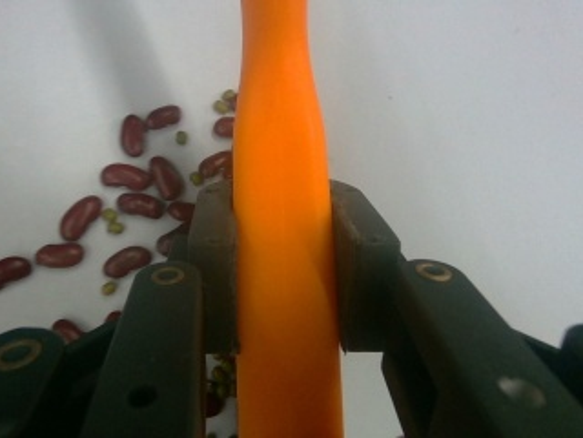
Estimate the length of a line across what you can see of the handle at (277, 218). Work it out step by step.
Actual span ≈ 1.9 cm
Edges: (236, 220), (333, 217)
Span in the image = √((333 − 236)² + (220 − 217)²) = 97 px
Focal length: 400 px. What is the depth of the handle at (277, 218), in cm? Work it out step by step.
Depth = focal length × actual span / span in the image = 400 × 1.9 / 97 = 7.8 cm
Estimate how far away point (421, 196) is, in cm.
17.7
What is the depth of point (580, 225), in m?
0.203
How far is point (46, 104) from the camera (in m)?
0.138
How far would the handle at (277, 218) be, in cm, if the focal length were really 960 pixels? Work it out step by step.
Depth = focal length × actual span / span in the image = 960 × 1.9 / 97 = 18.8 cm
